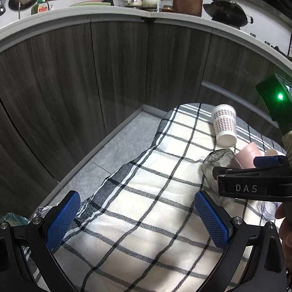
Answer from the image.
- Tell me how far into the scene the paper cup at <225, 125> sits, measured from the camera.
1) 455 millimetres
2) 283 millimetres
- 2
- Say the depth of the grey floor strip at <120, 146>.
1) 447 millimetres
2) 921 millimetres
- 2
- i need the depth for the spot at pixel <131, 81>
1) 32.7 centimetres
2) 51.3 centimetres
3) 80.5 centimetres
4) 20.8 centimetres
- 3
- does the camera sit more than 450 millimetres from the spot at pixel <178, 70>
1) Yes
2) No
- 1
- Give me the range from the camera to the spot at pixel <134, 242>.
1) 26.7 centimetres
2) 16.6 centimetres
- 2
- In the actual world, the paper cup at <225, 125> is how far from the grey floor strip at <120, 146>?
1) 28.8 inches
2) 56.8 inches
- 1
